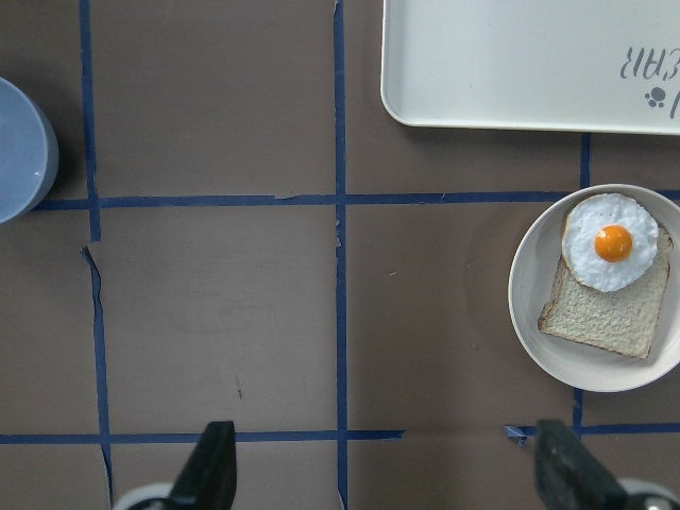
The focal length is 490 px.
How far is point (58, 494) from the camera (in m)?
0.50
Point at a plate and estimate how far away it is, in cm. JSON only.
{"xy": [587, 367], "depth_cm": 48.2}
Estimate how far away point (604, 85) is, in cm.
47.4
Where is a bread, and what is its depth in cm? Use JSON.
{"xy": [614, 321], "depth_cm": 47.3}
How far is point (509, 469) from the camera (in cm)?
50.4
